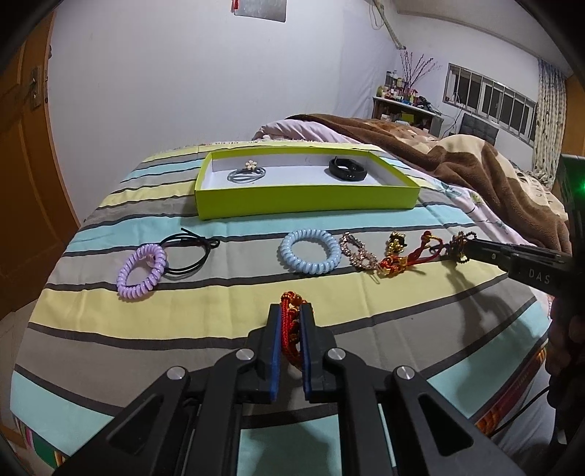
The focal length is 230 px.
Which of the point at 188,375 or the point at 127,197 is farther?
the point at 127,197

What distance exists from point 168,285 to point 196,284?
0.024m

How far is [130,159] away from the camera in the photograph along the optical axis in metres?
0.928

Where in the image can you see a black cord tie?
[189,252]

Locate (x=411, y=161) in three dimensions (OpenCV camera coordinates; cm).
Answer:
(41.8, -30.7, 64.3)

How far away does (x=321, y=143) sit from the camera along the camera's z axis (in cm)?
48.5

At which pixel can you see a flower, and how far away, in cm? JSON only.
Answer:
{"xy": [246, 173], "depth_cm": 31.9}

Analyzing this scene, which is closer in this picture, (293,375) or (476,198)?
(293,375)

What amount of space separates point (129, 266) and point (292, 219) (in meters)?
0.168

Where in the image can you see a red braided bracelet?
(290, 331)

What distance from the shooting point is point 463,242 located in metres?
0.178

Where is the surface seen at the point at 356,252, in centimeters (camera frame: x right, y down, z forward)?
(6.3, 0.1, 20.2)

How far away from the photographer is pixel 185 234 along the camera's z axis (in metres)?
0.194

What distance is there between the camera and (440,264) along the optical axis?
0.195m

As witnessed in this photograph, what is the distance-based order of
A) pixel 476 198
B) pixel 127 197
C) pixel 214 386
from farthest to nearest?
1. pixel 476 198
2. pixel 127 197
3. pixel 214 386

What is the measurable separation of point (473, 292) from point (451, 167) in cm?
61.6

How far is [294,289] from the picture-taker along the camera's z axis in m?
0.166

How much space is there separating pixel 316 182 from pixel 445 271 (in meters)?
0.204

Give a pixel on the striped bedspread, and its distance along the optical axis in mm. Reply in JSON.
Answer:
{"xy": [226, 292], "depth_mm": 160}

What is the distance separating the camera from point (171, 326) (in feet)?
0.434

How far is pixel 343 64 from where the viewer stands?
1.425 m
